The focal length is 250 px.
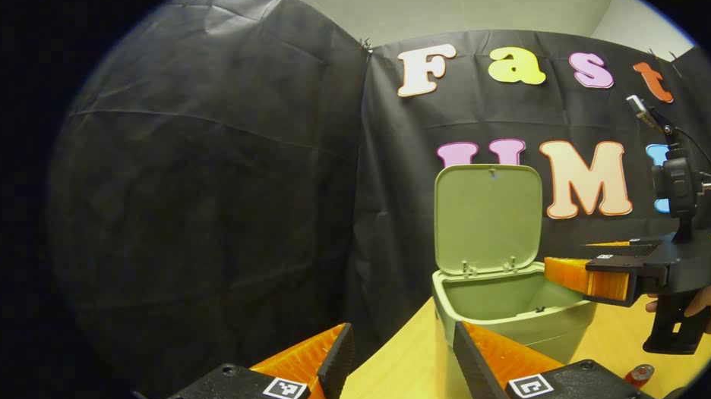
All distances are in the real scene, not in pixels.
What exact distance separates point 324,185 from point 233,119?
393 millimetres

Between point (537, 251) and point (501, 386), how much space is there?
0.379 m

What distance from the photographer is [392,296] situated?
948mm

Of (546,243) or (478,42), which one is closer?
(546,243)

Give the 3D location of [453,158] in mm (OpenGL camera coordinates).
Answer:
(344, 174, -795)

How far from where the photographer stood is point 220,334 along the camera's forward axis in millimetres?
383

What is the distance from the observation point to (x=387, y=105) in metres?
0.965

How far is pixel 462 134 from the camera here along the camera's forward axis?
0.778 meters

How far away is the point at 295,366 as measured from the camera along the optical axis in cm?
8.3

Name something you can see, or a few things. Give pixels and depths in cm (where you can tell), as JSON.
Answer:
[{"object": "pop can", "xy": [639, 375]}, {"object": "bin", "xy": [517, 321], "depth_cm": 17.2}]

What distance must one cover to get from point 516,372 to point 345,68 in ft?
3.485

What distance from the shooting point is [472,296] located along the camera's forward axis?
1.153 feet

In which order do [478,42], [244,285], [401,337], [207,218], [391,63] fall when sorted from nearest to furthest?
[207,218]
[244,285]
[401,337]
[478,42]
[391,63]

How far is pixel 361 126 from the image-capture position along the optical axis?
1.006 metres

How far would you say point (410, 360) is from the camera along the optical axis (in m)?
0.428

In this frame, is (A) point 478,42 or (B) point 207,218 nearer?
(B) point 207,218

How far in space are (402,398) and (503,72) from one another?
1.177 meters

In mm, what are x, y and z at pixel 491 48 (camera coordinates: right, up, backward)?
(511, 749, -697)
